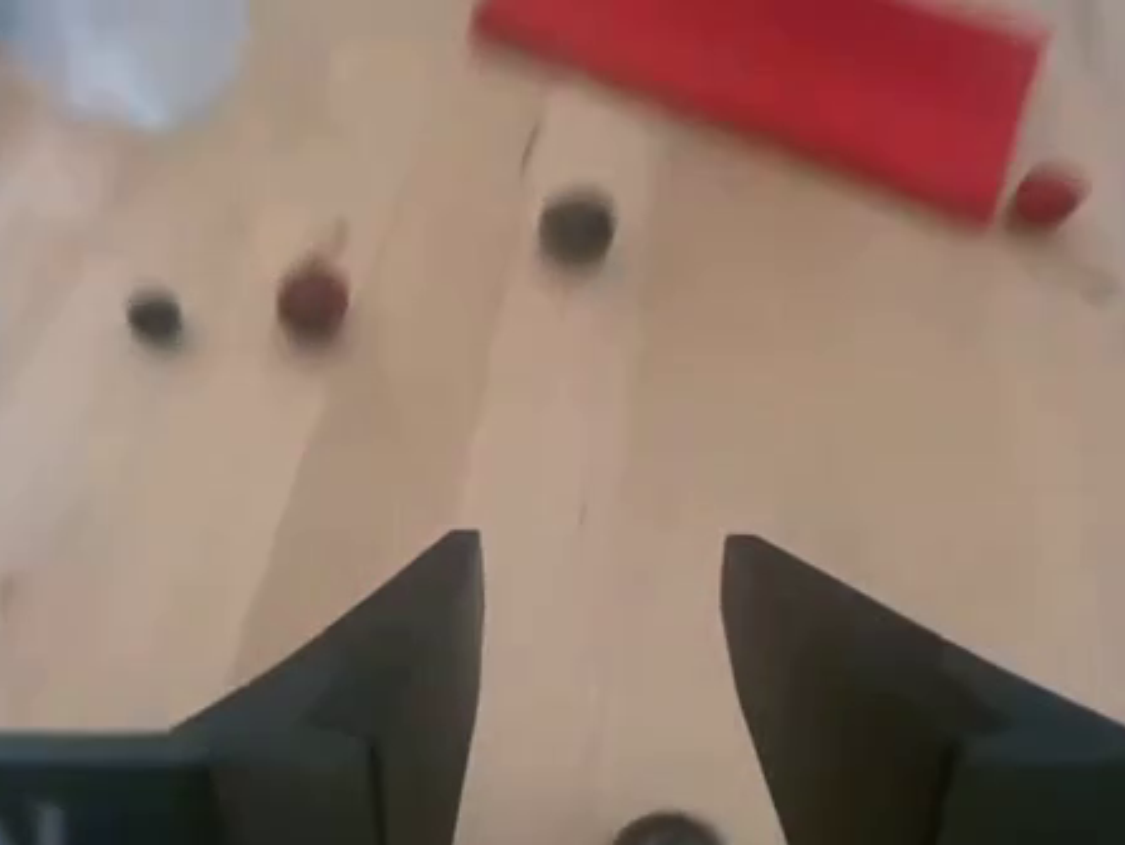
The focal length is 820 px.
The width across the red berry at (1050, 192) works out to 0.022 metres.
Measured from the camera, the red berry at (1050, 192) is 0.304 metres away.
